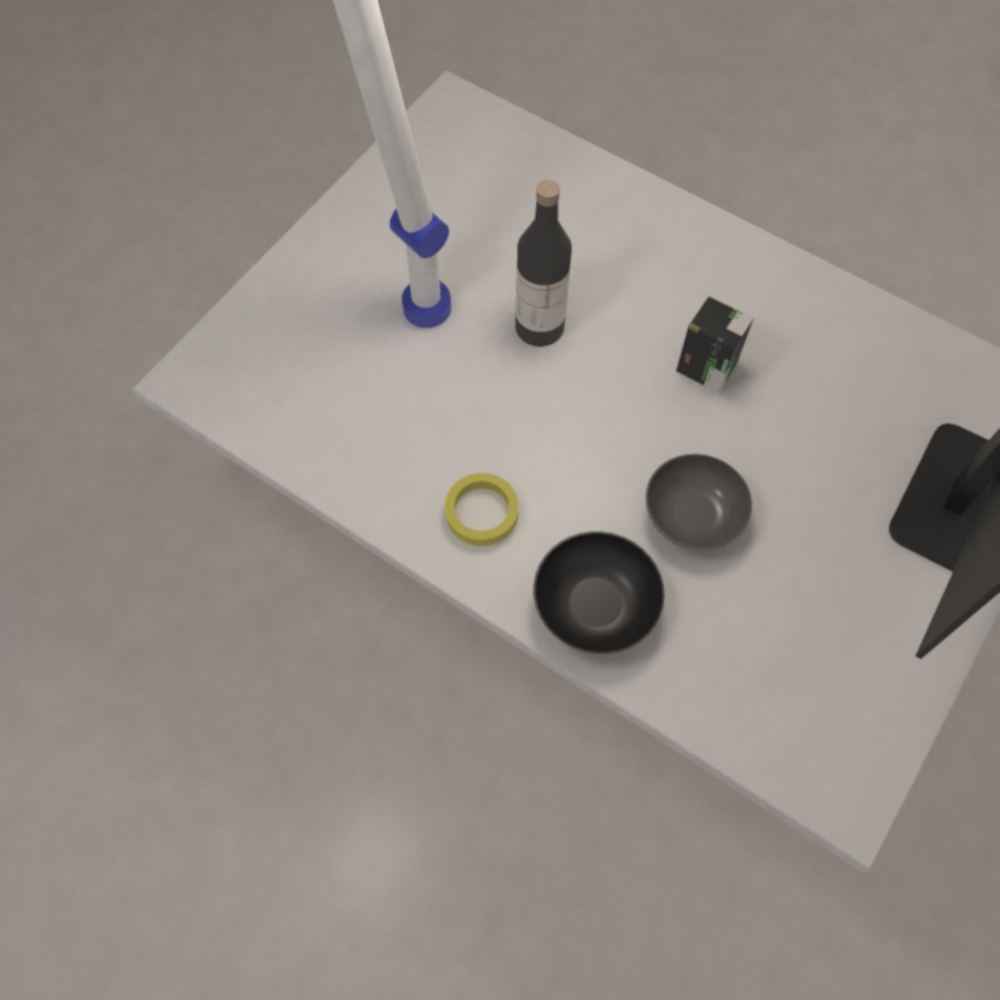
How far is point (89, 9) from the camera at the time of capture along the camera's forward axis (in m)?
2.86

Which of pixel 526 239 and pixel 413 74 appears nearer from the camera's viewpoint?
pixel 526 239

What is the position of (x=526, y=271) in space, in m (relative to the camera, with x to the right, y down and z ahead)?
(0.037, -0.315, 1.463)

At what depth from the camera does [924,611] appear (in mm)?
1425

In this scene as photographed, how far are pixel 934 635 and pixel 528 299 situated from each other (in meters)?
0.70

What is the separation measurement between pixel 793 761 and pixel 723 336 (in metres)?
0.58

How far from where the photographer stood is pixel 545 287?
58.28 inches

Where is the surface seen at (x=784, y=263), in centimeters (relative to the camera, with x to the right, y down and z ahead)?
(45.1, -37.5, 168.2)

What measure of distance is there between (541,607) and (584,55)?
1.92 m

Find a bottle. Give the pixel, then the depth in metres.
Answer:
(543, 272), 1.451 metres

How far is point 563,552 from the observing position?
1430 millimetres

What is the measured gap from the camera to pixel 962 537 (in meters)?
1.46

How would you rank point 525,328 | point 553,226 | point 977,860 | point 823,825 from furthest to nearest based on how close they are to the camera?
point 977,860
point 525,328
point 553,226
point 823,825

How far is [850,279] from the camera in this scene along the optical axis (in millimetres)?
1668

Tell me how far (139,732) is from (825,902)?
128.8 cm

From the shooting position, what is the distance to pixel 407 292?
1.61 meters

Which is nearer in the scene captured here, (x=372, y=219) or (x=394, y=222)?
(x=394, y=222)

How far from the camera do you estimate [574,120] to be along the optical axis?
268.5 cm
